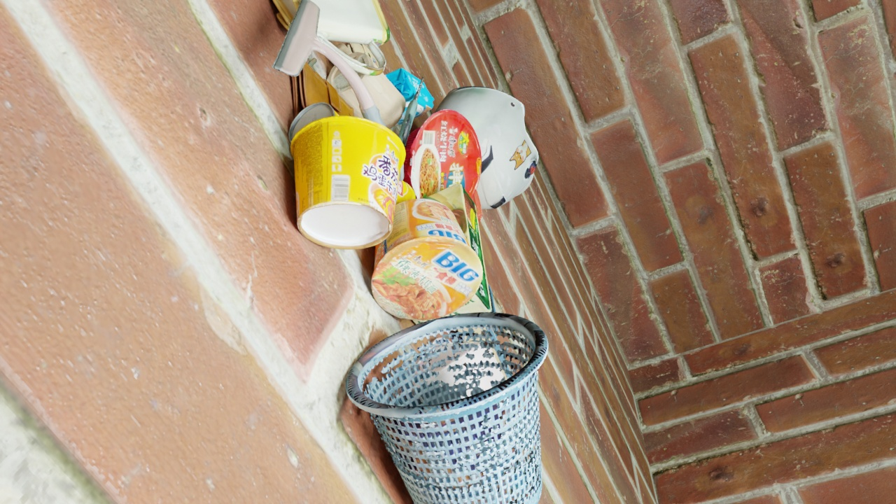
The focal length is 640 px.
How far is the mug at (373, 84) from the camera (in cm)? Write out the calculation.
Endpoints: (338, 44), (396, 124)
Real size ≈ 15.7 cm
Size in pixels = √((396 - 338)² + (124 - 44)²) = 99 px
Distance from the camera = focal length × real size / size in pixels = 640 × 15.7 / 99 = 101.5 cm
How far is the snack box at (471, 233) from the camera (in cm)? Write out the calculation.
Endpoints: (448, 186), (478, 312)
Real size ≈ 20.6 cm
Size in pixels = √((478 - 448)² + (312 - 186)²) = 130 px
Distance from the camera = focal length × real size / size in pixels = 640 × 20.6 / 130 = 101.4 cm
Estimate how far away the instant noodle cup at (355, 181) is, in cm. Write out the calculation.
Endpoints: (347, 116), (347, 249)
Real size ≈ 15.7 cm
Size in pixels = 249 - 116 = 133 px
Distance from the camera = focal length × real size / size in pixels = 640 × 15.7 / 133 = 75.5 cm
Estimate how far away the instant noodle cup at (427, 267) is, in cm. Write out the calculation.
Endpoints: (425, 198), (425, 321)
Real size ≈ 17.1 cm
Size in pixels = 321 - 198 = 123 px
Distance from the camera = focal length × real size / size in pixels = 640 × 17.1 / 123 = 89.0 cm
